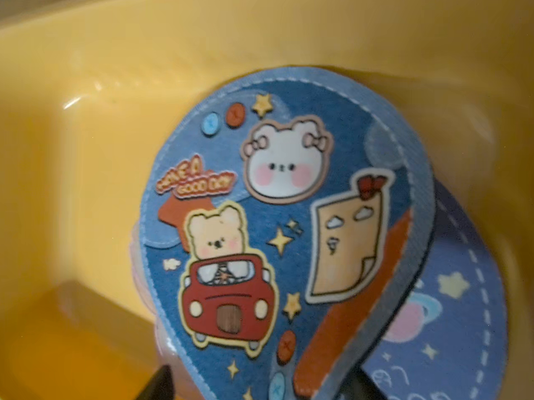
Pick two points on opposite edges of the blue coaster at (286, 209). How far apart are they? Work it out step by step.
Physical span ≈ 17.7 cm
Edges: (186, 366), (372, 92)
Span in pixels = sqrt((372 - 186)^2 + (366 - 92)^2) = 331 px
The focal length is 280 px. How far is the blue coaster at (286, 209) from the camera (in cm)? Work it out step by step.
Depth = focal length * physical span / span in pixels = 280 * 17.7 / 331 = 15.0 cm
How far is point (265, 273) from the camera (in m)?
0.153
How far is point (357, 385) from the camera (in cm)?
8.7
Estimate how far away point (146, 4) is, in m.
0.139
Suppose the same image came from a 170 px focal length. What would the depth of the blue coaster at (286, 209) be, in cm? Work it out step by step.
Depth = focal length * physical span / span in pixels = 170 * 17.7 / 331 = 9.1 cm
